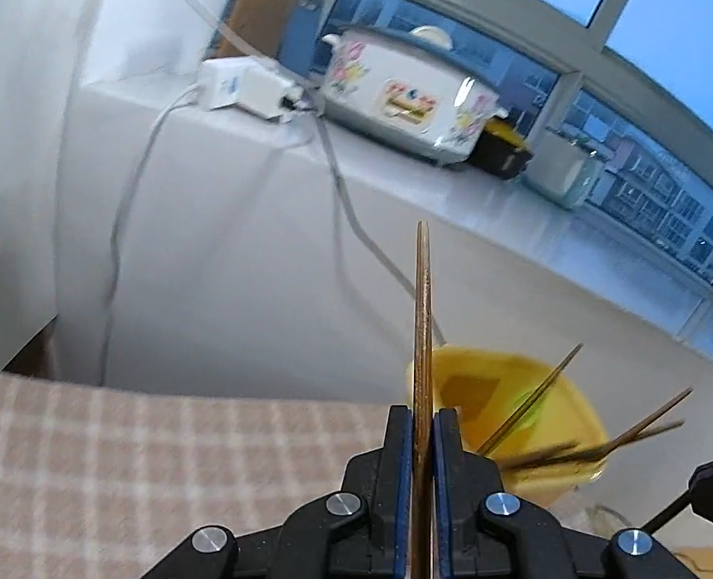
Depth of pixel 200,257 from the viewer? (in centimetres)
~44.6 cm

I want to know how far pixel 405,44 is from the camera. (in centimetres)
~50.9 cm

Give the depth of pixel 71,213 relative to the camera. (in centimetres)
~43.5 cm

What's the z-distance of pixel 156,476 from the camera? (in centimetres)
~28.5 cm

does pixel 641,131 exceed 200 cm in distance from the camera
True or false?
False

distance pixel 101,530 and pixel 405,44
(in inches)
~24.3 in

